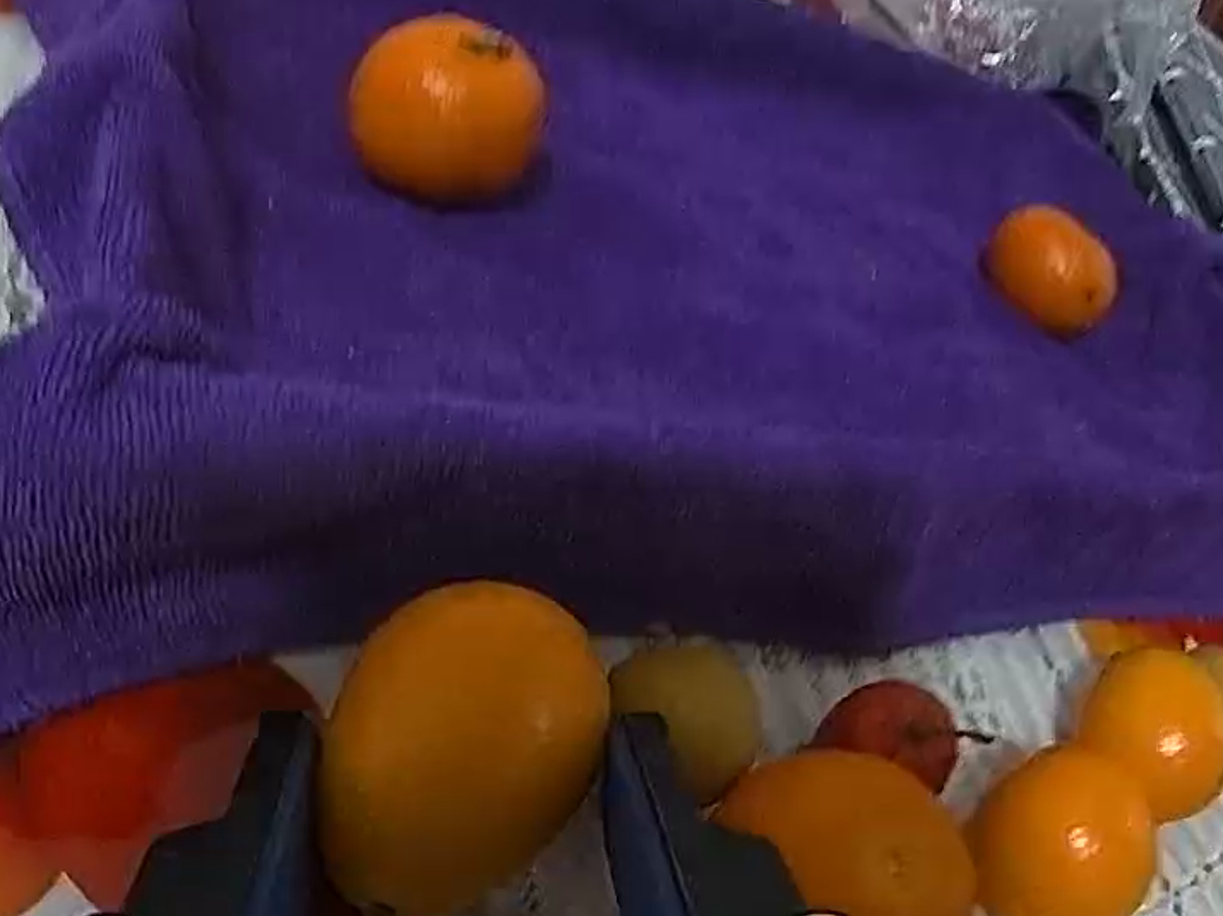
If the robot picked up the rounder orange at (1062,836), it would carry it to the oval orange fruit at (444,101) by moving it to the left in the frame.
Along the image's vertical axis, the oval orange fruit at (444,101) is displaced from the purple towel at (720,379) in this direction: up.
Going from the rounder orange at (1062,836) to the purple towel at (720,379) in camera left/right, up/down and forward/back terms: 1 inch left, 3 inches up and 3 inches forward.
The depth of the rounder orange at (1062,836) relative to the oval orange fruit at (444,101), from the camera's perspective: closer.
